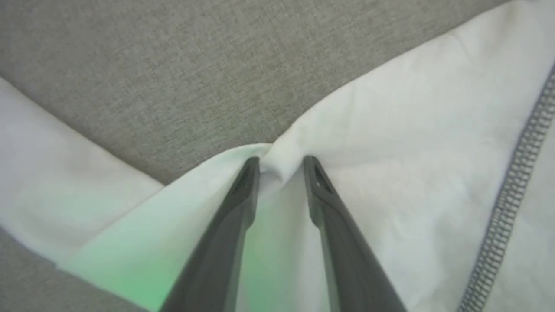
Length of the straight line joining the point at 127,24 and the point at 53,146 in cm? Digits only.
6.7

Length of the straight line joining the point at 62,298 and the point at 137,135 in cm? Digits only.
10.2

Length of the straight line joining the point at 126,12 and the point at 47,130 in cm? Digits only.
6.5

